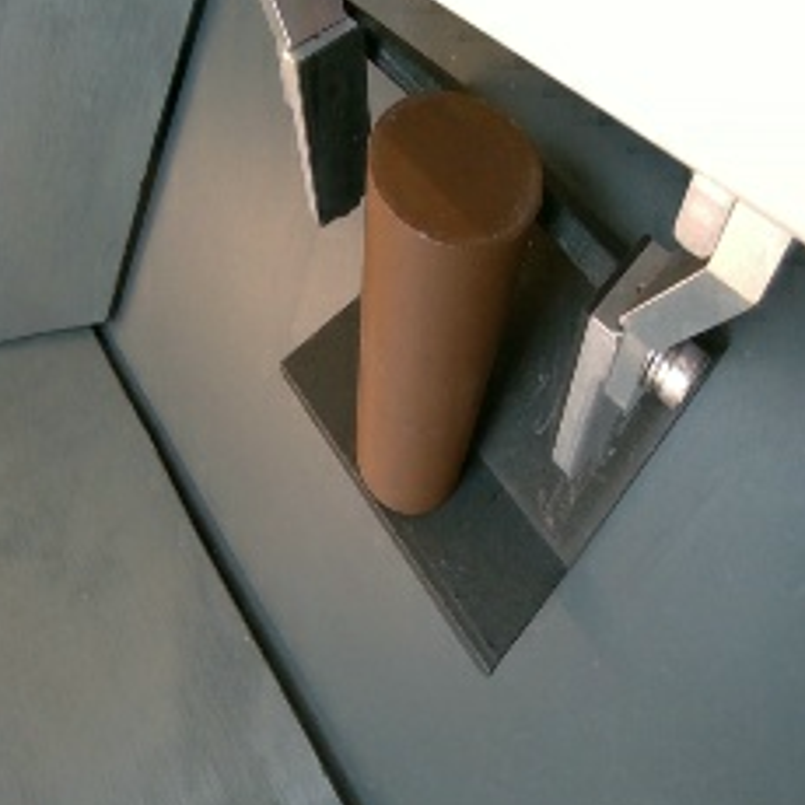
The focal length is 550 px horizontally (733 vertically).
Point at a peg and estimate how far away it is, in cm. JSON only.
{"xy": [439, 302], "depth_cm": 12.3}
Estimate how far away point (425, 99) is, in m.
0.131
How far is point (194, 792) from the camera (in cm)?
26.2
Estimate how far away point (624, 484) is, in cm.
18.1
